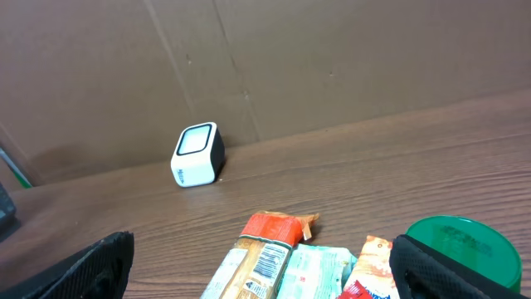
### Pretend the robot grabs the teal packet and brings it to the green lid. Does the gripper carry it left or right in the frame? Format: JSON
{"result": "right"}

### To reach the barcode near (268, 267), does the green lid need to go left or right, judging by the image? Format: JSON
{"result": "left"}

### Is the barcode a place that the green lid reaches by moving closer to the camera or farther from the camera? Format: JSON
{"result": "farther"}

